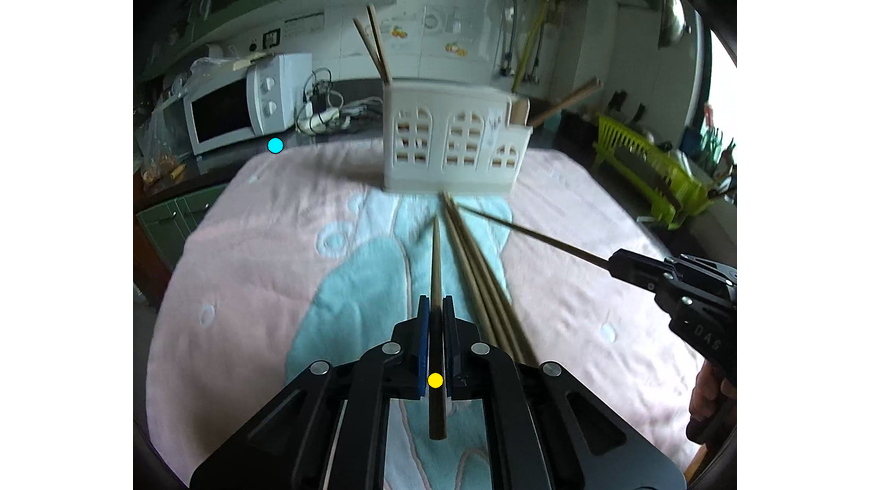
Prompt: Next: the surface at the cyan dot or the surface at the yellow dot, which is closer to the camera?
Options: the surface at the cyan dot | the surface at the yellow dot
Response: the surface at the yellow dot

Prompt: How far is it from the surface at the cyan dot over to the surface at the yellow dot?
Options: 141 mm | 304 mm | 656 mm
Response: 656 mm

